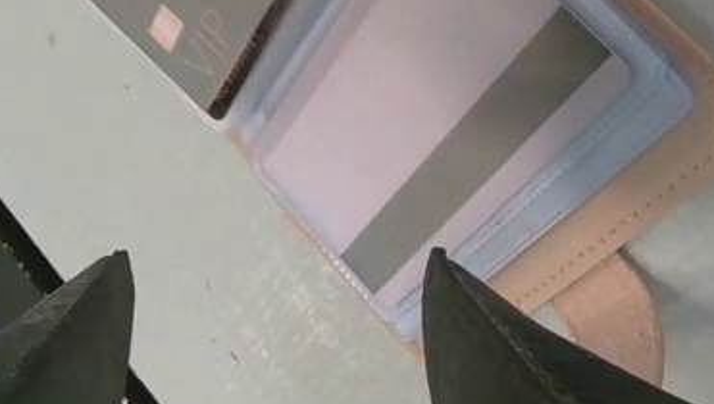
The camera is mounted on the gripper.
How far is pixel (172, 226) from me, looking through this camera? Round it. Around 26 cm.
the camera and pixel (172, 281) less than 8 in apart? No.
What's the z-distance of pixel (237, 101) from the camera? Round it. Somewhere near 21 cm.
